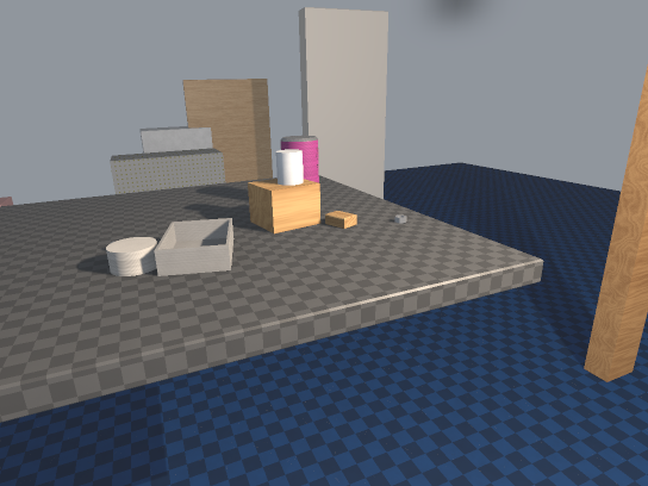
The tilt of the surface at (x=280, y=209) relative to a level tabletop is 90°.
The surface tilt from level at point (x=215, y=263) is 90°.
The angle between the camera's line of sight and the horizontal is 20°.
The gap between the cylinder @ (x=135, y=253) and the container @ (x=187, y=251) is 0.005 m.
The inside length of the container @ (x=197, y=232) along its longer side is 0.107 m.
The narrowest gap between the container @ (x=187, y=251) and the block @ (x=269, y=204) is 0.056 m.
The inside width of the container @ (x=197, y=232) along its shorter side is 0.075 m.
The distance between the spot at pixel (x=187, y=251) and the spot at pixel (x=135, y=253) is 0.060 m.
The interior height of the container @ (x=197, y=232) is 0.028 m.
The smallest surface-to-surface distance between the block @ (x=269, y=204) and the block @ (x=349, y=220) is 0.009 m.
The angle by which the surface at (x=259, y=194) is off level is 89°.
